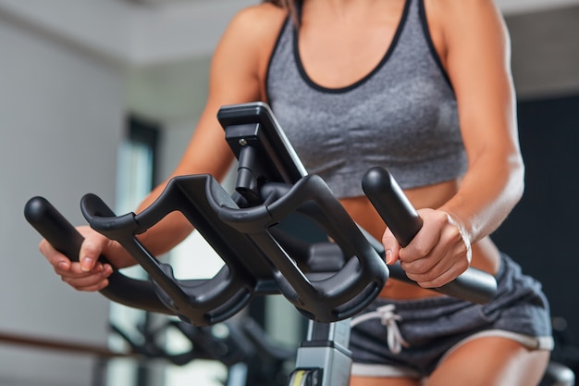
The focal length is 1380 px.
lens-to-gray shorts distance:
2.07 m.
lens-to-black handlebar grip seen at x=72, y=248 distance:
1.84 m.
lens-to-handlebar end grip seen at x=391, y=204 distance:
1.49 m.
